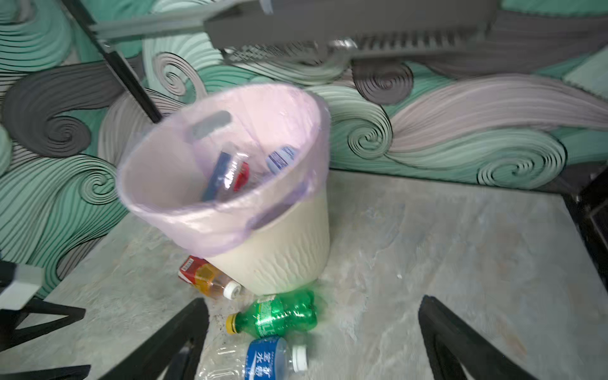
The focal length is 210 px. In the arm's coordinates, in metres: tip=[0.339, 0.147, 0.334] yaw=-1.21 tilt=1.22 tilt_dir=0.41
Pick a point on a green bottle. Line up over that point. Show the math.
Green bottle: pixel (279, 313)
Spot straight below the gripper: (343, 374)
Gap right in the image ≈ -0.094 m
Gap up in the image ≈ 0.073 m
Image right, in the arm's axes = (cos(yaw), sin(yaw)) = (cos(-1.21), sin(-1.21)) = (0.353, -0.936)
Image up, in the arm's axes = (-sin(yaw), cos(yaw)) = (0.936, 0.353)
Move = gap right × image right + gap up × image up = -0.094 × (0.353, -0.936) + 0.073 × (0.936, 0.353) = (0.035, 0.114) m
New position = tip + move = (0.339, 0.147) + (0.035, 0.114) = (0.374, 0.261) m
Distance to move = √(0.035² + 0.114²) = 0.119 m
Lined up before the move (within 0.02 m)? 0.119 ≥ 0.02, so no
